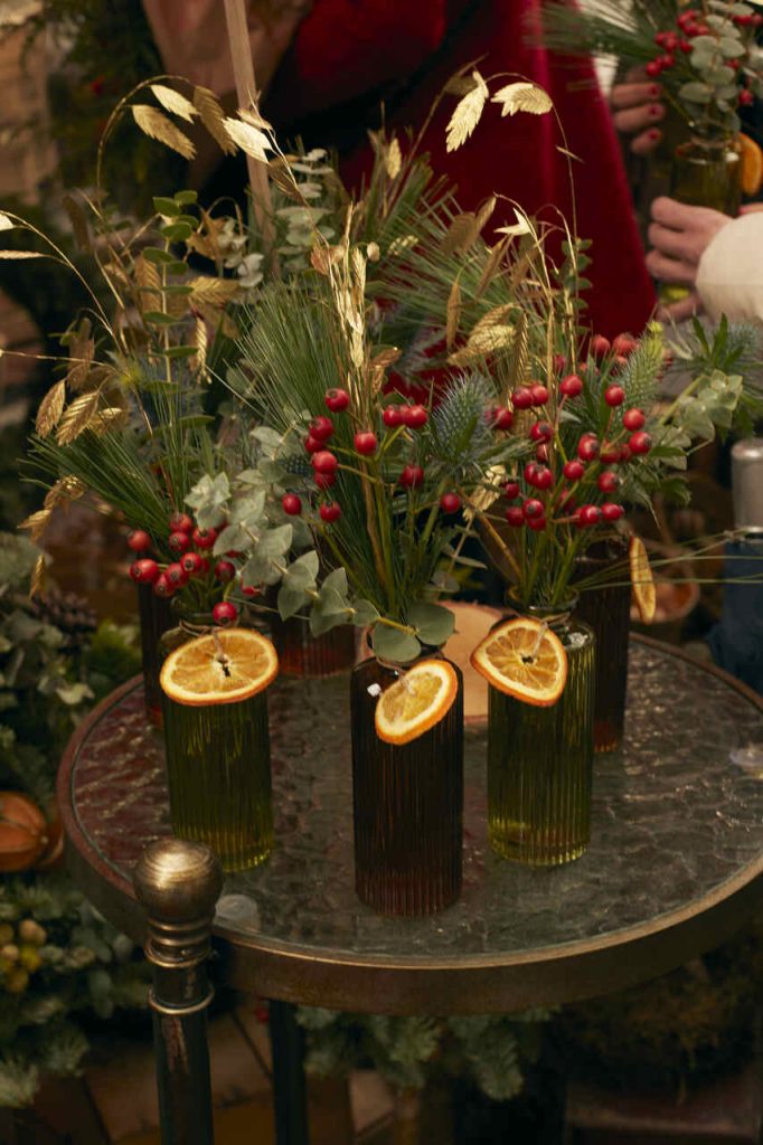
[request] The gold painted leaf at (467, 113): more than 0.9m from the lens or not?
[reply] Yes.
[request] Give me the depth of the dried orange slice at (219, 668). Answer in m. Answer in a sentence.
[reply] The photo places the dried orange slice at (219, 668) at a depth of 1.39m.
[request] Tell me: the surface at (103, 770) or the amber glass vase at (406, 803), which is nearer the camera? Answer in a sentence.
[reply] From the camera's viewpoint, the closer of the surface at (103, 770) and the amber glass vase at (406, 803) is the amber glass vase at (406, 803).
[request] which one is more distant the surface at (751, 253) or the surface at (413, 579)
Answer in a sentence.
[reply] Between the surface at (751, 253) and the surface at (413, 579), the one lying at greater depth is the surface at (751, 253).
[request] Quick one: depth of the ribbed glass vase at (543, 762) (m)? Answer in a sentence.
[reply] From the viewpoint of this photo, the ribbed glass vase at (543, 762) is 1.39m away.
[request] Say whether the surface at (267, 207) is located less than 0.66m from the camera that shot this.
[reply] No.
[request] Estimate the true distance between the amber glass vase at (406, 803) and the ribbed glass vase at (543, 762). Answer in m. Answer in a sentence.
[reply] Taking depth into account, the amber glass vase at (406, 803) and the ribbed glass vase at (543, 762) are 0.10m apart.
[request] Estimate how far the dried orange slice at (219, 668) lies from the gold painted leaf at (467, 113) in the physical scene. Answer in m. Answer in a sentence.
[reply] The actual distance between the gold painted leaf at (467, 113) and the dried orange slice at (219, 668) is close to 0.36m.
